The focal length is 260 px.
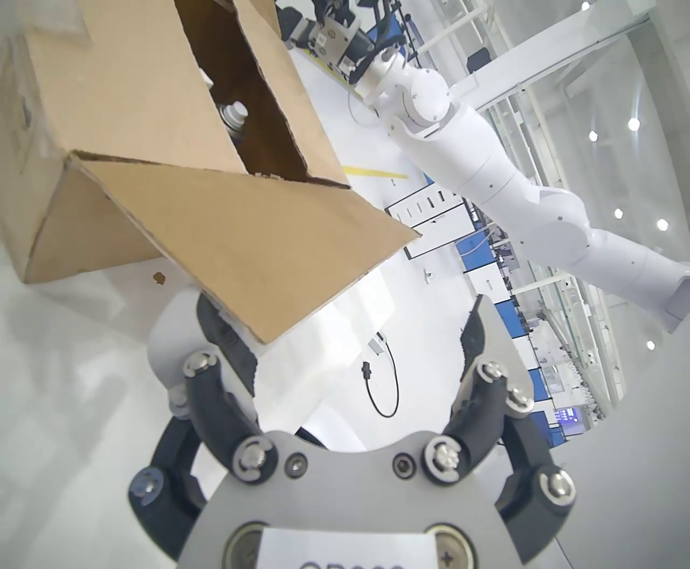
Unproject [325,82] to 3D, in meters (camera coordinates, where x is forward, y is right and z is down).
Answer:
(2.931, -0.280, -2.385)

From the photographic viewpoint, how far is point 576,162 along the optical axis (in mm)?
5173

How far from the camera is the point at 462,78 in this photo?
4836 millimetres

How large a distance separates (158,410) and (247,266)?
20.8 centimetres

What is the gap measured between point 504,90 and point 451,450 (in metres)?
6.47

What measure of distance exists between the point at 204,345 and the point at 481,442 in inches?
3.40

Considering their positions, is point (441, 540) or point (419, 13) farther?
point (419, 13)

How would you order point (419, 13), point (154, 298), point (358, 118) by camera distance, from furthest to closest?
point (419, 13) → point (358, 118) → point (154, 298)

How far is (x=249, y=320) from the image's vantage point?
9.5 centimetres

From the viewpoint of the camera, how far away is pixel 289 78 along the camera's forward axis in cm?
33.1

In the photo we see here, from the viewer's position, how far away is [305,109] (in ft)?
1.13

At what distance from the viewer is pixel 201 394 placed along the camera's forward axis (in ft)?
0.23

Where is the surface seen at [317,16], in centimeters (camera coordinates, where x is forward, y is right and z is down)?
(30.6, -4.1, -34.2)

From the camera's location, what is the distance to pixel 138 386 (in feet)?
0.72

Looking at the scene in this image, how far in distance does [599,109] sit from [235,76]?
6850 mm

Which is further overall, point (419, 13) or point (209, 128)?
point (419, 13)

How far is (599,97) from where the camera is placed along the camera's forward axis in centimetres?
417.0

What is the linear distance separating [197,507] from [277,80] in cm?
39.5

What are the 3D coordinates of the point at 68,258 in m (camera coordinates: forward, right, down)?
(0.181, -0.212, -0.020)

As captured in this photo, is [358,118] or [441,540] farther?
[358,118]

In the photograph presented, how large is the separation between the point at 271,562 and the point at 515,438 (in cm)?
6.9

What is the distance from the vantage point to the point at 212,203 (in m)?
0.14

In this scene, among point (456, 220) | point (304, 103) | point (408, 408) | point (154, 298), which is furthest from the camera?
point (456, 220)
